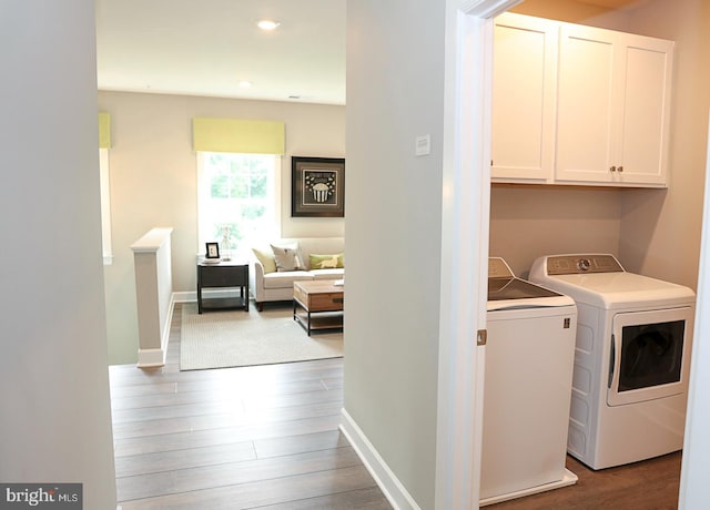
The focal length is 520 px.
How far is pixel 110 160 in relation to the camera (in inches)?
252

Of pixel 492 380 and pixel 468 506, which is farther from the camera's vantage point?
pixel 492 380

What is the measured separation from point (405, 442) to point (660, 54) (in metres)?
2.46

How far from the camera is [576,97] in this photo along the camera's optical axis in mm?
2633

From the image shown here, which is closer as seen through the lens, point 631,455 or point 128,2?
point 631,455

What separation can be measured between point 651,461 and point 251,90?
5.47 meters

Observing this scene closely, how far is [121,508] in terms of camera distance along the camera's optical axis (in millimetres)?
2240

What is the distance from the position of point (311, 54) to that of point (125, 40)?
60.8 inches

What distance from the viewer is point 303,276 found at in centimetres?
636

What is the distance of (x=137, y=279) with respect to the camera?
407cm

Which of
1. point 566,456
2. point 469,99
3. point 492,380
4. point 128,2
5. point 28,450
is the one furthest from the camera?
point 128,2

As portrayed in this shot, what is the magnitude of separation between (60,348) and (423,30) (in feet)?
5.34

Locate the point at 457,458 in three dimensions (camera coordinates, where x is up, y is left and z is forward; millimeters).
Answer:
(-727, -367, 1848)

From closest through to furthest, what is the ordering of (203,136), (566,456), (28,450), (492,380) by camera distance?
1. (28,450)
2. (492,380)
3. (566,456)
4. (203,136)

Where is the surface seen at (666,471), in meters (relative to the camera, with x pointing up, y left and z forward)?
(-1.10, -1.58, 2.62)

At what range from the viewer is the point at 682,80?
2.85 meters

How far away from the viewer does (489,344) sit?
7.43 ft

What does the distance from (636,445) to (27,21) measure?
3040 mm

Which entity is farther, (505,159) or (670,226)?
(670,226)

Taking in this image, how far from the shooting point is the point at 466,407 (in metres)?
1.84

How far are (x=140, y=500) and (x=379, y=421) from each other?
114cm

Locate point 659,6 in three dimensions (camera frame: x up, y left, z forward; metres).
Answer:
(1.41, -1.73, 2.94)

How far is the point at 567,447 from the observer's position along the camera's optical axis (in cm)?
276
